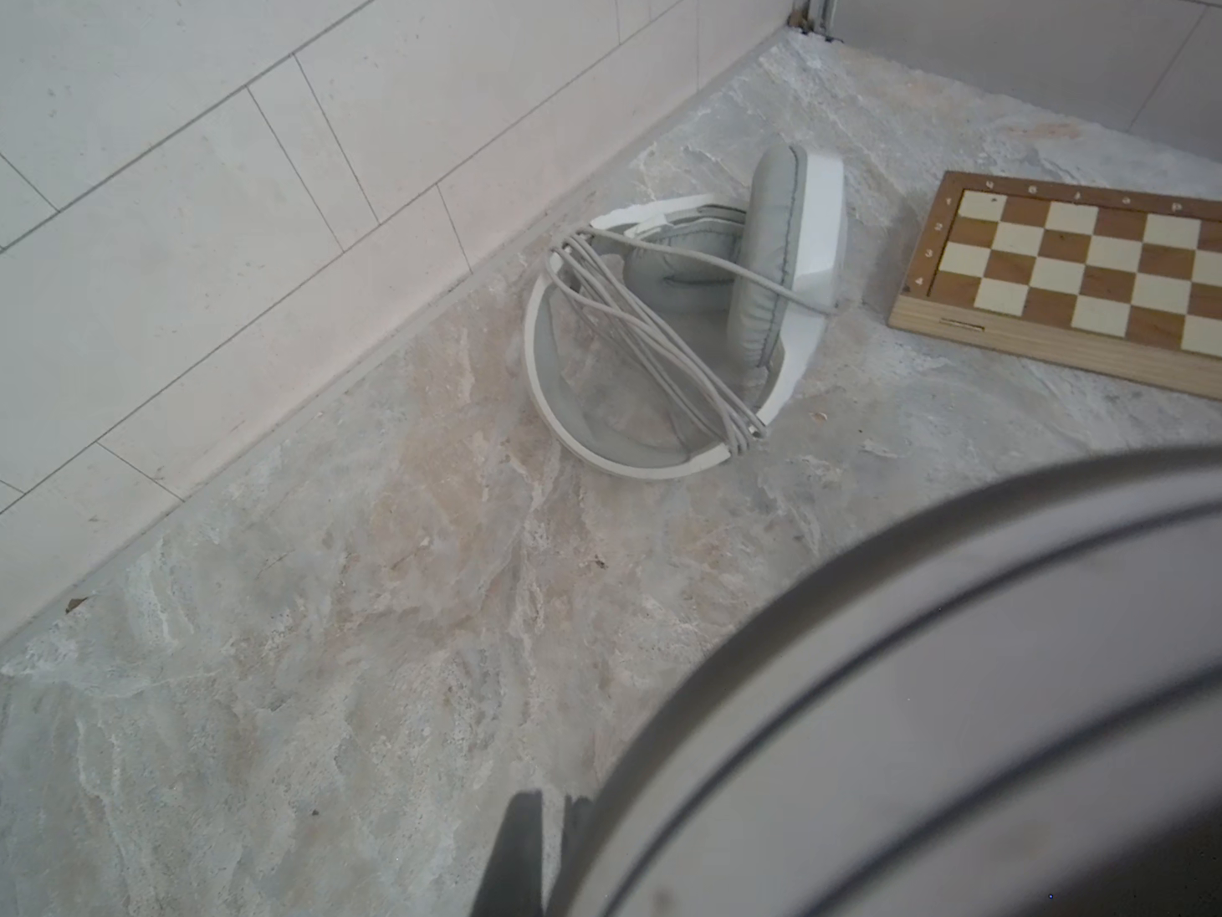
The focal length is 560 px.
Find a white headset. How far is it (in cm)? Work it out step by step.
Location: (766, 290)
Edge pixels: (531, 392), (839, 266)
Size in the image = sqrt((839 - 531)^2 + (392 - 266)^2) = 333 px
Real size ≈ 18.6 cm
Depth = focal length * real size / size in the image = 560 * 18.6 / 333 = 31.3 cm
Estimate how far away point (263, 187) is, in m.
0.403
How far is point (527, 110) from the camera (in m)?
0.494
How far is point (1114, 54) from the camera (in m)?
0.466
